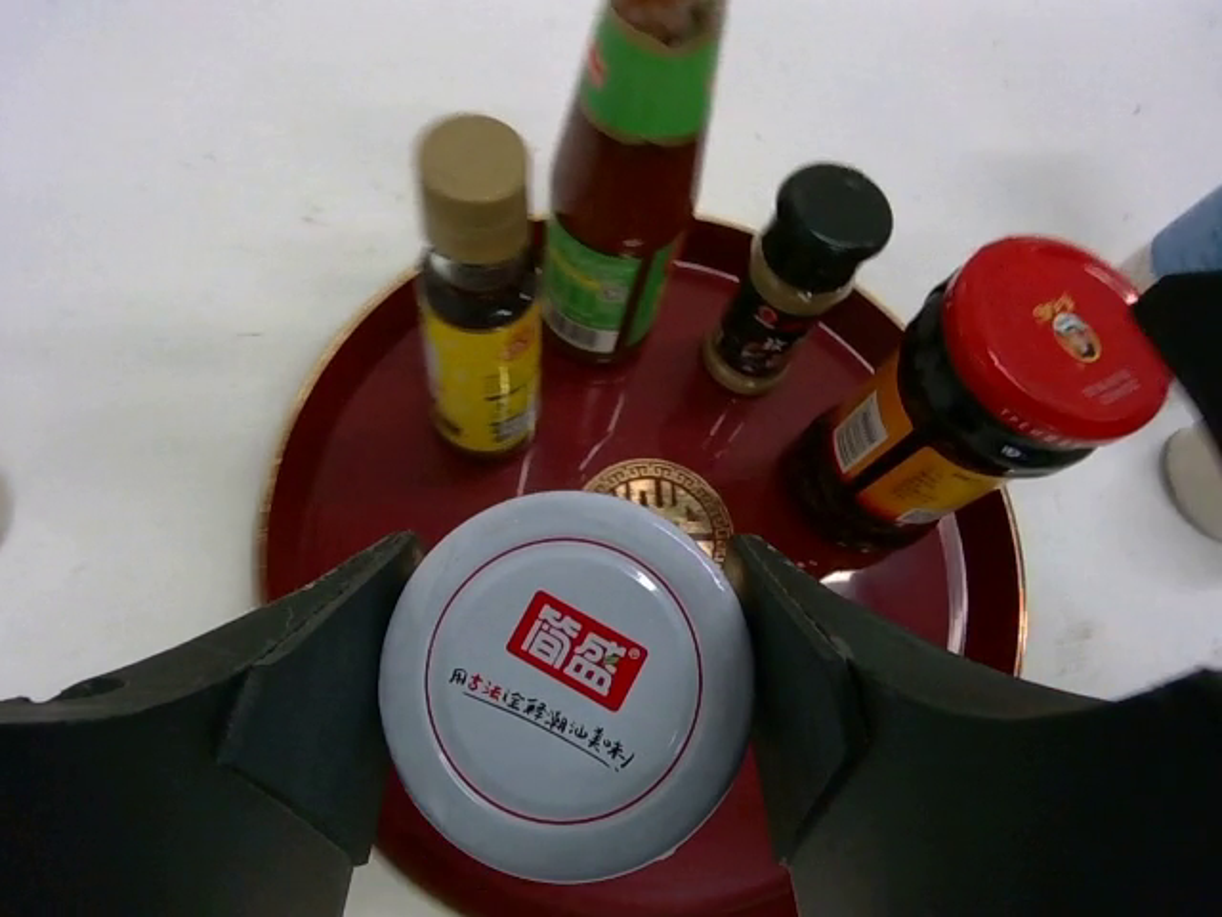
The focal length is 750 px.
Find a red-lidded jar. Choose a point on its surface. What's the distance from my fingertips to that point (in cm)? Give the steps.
Where the fingertips would meet: pixel (573, 552), depth ≈ 14.9 cm
Red-lidded jar: pixel (1024, 367), depth ≈ 19.9 cm
Forward = object depth - fingertip depth = 19.9 - 14.9 = 5.0 cm
Right of the fingertips ≈ 12.0 cm
Down from the fingertips ≈ -4.4 cm
Total distance = √(forward² + right² + down²) = √(5.0² + 12.0² + (-4.4)²) = 13.7 cm
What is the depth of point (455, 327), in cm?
22.0
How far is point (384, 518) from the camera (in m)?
0.300
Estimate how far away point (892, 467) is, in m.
0.254
